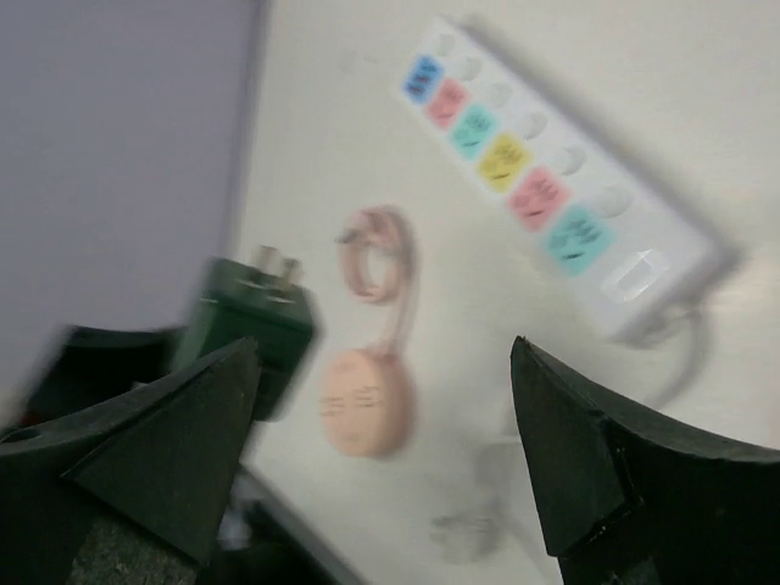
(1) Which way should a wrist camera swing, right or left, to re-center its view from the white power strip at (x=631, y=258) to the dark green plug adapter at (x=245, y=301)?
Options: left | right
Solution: left
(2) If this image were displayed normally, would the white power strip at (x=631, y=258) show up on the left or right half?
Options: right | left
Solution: right
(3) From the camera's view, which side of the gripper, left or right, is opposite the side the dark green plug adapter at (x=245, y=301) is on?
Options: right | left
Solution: right
